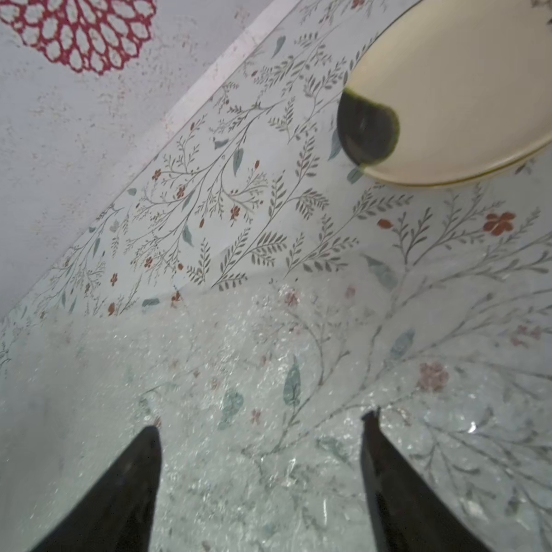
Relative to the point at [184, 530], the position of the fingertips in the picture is higher.
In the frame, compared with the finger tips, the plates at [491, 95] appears higher.
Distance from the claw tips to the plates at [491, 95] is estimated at 0.237 meters.
